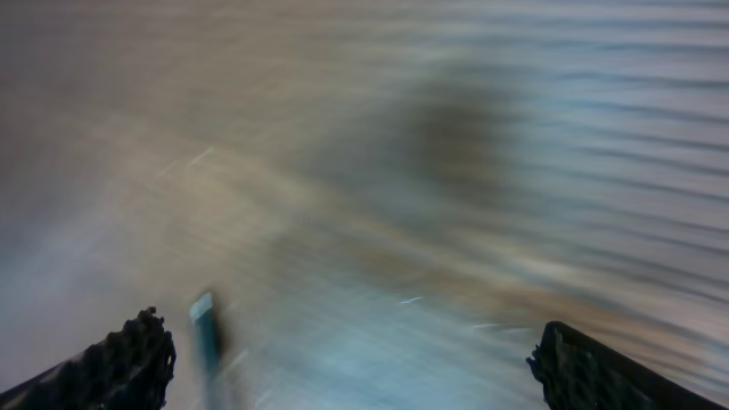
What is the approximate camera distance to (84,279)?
0.581ft

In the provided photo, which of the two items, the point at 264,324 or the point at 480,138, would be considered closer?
the point at 480,138

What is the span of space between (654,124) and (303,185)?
0.117 m

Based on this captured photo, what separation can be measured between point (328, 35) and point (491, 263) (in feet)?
0.326

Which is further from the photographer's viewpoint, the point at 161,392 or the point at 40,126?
the point at 40,126

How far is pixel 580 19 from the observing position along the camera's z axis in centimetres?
11.2

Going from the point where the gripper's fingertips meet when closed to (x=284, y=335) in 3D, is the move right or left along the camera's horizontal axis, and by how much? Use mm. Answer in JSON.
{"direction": "left", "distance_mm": 32}

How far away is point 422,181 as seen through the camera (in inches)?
5.16

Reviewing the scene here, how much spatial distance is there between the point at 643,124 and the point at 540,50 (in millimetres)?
38

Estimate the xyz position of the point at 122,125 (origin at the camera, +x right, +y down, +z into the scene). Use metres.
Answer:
(-0.104, -0.034, 0.160)

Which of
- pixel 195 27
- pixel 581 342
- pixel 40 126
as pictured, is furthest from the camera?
pixel 40 126

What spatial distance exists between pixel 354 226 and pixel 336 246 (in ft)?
0.036

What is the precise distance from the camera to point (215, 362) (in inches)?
6.46

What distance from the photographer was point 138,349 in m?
0.078

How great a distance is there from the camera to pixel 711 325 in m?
0.114

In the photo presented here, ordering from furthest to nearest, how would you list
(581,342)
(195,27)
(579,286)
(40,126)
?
(40,126), (195,27), (579,286), (581,342)

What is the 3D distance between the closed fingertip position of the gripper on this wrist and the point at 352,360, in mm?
59

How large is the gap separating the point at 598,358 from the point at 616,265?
58 millimetres

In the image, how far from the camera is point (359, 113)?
133mm

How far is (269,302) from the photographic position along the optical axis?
153mm

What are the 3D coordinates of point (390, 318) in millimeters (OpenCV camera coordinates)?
(11, 44, 141)

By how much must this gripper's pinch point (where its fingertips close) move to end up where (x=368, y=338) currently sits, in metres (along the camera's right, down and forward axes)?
(0.003, 0.018, 0.049)

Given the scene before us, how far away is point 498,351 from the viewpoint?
0.132 metres

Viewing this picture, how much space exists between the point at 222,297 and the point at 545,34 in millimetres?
156

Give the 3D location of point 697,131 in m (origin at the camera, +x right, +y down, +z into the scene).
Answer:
(0.100, -0.021, 0.109)

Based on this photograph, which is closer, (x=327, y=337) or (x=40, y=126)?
(x=327, y=337)

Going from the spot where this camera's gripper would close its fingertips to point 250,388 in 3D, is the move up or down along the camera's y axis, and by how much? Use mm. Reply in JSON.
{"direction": "down", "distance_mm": 47}
